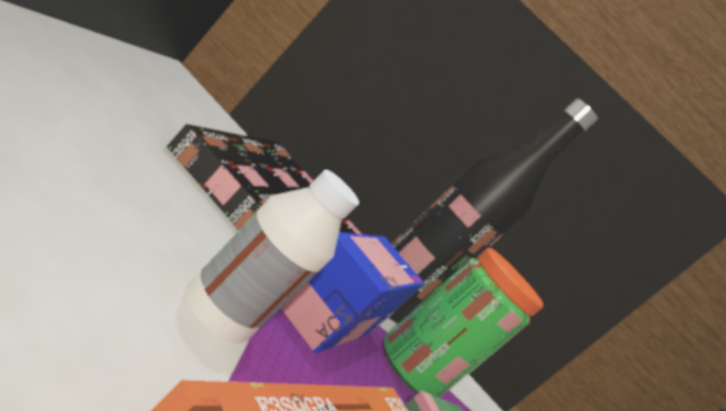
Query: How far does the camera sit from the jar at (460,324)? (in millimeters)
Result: Roughly 518 millimeters.
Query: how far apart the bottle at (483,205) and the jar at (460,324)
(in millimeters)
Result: Roughly 143 millimeters.
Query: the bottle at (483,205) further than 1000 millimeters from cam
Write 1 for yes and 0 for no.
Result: 0
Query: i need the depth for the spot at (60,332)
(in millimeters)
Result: Roughly 272 millimeters.
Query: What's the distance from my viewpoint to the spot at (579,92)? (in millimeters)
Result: Roughly 922 millimeters.
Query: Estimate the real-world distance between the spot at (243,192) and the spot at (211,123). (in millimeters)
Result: Roughly 209 millimeters.
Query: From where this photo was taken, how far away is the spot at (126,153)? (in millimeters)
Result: Roughly 461 millimeters.
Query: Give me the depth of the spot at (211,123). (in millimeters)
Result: Roughly 685 millimeters.
